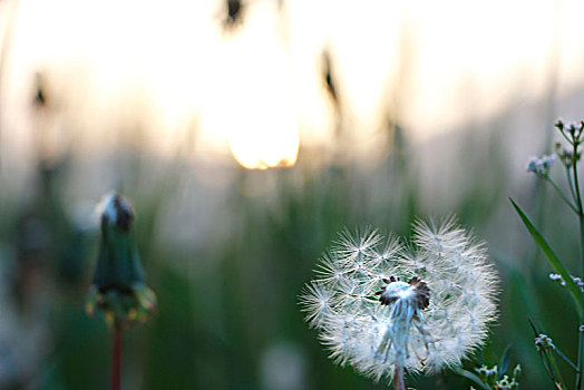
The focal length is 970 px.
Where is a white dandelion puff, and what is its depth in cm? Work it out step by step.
Pixel: (404, 299)
Edge pixels: (308, 317), (495, 283)
Size in the image = √((495 − 308)² + (317 − 283)²) = 190 px
Actual size ≈ 4.0 cm
Distance = focal length × actual size / size in the image = 970 × 4.0 / 190 = 20.4 cm
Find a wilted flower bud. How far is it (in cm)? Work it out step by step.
Pixel: (119, 269)
Edge pixels: (113, 194), (125, 327)
Size in the image = √((125 − 113)² + (327 − 194)²) = 134 px
Actual size ≈ 3.5 cm
Distance = focal length × actual size / size in the image = 970 × 3.5 / 134 = 25.3 cm
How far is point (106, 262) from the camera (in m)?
0.26
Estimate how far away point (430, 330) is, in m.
0.20
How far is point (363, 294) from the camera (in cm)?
20.5
